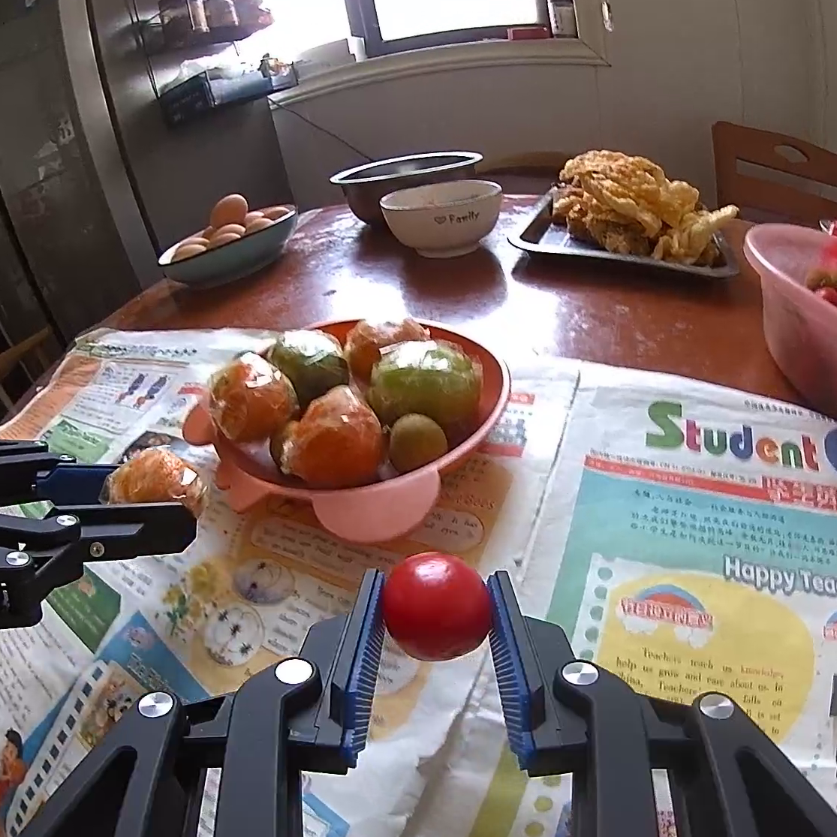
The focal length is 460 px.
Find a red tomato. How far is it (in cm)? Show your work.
Position in the image: (434, 598)
Endpoints: (436, 552), (436, 660)
Apparent span = 660 - 552 = 108 px
Real span ≈ 2.7 cm
Distance from the camera = focal length × real span / apparent span = 460 × 2.7 / 108 = 11.5 cm
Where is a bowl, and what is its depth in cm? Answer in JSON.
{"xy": [363, 185], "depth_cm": 43.3}
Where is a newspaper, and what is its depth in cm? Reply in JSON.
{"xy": [221, 625], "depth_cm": 16.3}
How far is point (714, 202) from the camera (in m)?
0.882
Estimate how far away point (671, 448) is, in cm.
19.2
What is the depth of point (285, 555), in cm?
18.3
